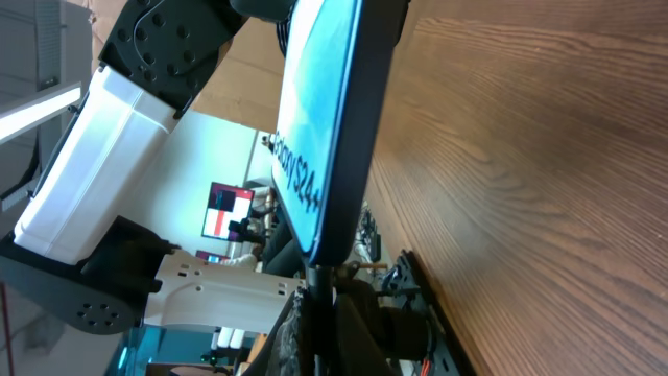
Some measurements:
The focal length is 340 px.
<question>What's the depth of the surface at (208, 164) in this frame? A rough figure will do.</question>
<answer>About 362 cm.</answer>
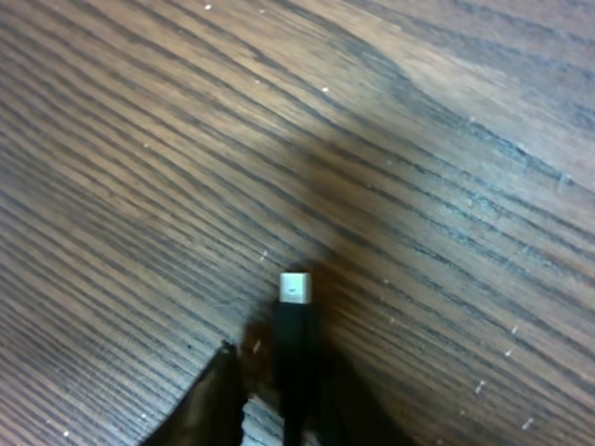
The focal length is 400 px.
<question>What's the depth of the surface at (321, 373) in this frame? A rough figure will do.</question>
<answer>About 9 cm.</answer>
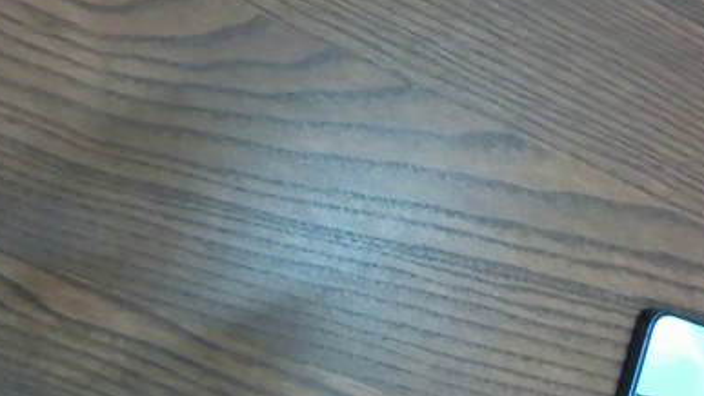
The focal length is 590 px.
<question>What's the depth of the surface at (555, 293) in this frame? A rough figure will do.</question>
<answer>About 26 cm.</answer>
